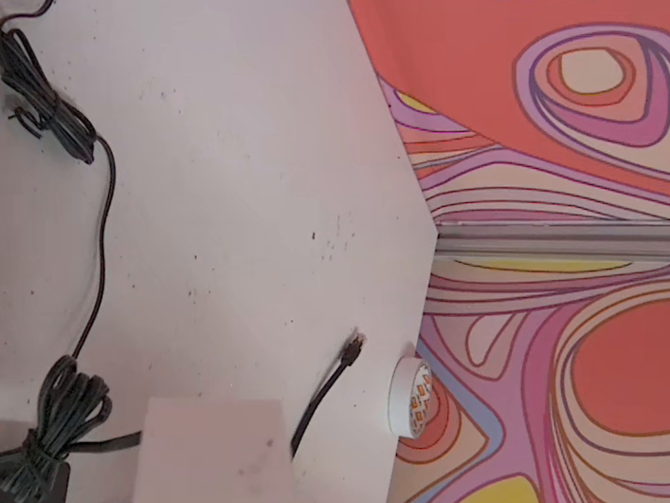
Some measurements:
closer: the spot at pixel column 57, row 64 or the spot at pixel column 409, row 155 ... The spot at pixel column 57, row 64.
nearest to cam (the spot at pixel column 560, row 416|the spot at pixel column 235, row 233) ... The spot at pixel column 235, row 233.
the spot at pixel column 218, row 306 depth (from camera) ... 417 mm.
dist the spot at pixel column 235, row 233 to the spot at pixel column 560, row 416 ... 543 mm.
which farther the spot at pixel column 7, row 30 or the spot at pixel column 302, row 288 ... The spot at pixel column 302, row 288.
3D distance between the spot at pixel column 302, row 288 and the spot at pixel column 218, row 306 ... 126 mm.
